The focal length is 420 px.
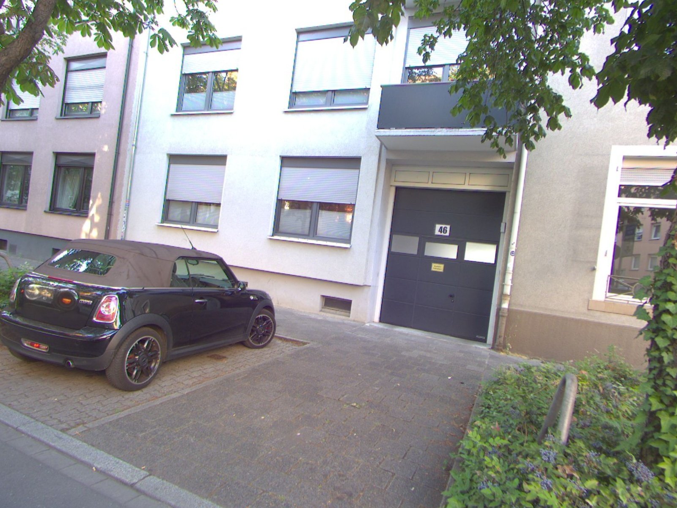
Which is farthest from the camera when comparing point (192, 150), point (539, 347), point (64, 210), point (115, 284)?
point (64, 210)

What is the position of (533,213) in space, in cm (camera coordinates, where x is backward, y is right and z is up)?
(-794, 364, 73)

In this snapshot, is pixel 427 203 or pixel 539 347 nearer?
pixel 539 347

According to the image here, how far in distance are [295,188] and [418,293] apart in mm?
3720

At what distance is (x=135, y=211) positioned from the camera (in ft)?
39.2

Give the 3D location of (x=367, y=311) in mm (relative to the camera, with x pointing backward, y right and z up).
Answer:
(-9155, 646, -1212)

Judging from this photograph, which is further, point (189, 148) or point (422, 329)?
point (189, 148)

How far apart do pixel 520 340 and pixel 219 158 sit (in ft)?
27.0

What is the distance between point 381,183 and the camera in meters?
9.15

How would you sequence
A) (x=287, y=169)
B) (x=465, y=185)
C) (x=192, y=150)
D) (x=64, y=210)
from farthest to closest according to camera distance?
(x=64, y=210), (x=192, y=150), (x=287, y=169), (x=465, y=185)

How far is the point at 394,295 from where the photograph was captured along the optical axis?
9489 mm

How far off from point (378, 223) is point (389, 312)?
199 cm

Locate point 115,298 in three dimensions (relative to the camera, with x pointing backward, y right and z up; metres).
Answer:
(-3.89, -2.11, -0.41)

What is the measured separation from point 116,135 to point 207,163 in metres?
3.58

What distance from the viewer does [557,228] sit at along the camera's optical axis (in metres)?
7.78

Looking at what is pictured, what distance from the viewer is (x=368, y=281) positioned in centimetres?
915

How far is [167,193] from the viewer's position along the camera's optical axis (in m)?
11.6

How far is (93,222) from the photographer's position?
12.6 meters

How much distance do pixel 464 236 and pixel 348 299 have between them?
283cm

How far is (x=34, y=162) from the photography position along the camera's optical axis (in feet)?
45.8

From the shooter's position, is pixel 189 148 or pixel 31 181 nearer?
pixel 189 148

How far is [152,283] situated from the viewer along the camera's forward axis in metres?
4.35

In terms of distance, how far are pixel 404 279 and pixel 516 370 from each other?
11.0 feet
